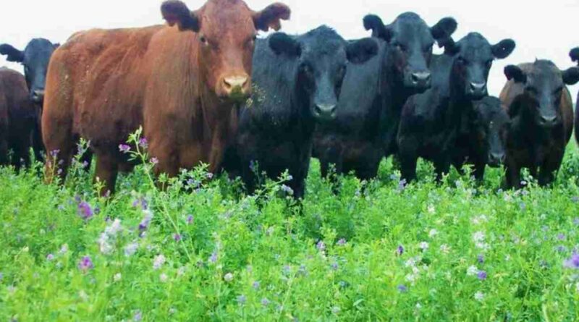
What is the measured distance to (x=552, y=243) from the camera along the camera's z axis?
4891 millimetres

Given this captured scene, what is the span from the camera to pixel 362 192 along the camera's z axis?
891cm

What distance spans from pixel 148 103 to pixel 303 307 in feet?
13.2

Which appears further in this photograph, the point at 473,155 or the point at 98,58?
the point at 473,155

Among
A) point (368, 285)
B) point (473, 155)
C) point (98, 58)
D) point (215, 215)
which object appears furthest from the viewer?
point (473, 155)

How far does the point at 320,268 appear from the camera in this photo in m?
4.12

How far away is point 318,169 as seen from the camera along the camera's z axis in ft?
46.2

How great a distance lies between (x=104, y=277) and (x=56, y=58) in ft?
20.9

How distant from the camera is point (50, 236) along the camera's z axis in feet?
16.3

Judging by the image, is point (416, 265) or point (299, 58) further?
point (299, 58)

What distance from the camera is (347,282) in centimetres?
449

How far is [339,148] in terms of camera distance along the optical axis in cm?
943

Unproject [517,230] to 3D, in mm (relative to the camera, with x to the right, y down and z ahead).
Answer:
(1479, 451, 5066)

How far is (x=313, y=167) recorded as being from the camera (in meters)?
14.6

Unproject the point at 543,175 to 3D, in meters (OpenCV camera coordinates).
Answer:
(3.79, 0.22, 11.66)

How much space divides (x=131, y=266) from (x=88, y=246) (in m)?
0.27

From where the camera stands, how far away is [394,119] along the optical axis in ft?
32.0

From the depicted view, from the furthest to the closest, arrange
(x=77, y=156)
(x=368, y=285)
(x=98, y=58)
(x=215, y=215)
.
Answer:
1. (x=98, y=58)
2. (x=77, y=156)
3. (x=215, y=215)
4. (x=368, y=285)

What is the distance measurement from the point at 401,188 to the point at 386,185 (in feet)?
7.23

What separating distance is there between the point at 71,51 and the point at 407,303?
5764 millimetres

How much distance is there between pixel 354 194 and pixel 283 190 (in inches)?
29.4

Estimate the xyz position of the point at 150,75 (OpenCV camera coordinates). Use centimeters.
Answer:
(-128, -79, 718)

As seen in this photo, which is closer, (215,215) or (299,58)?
(215,215)
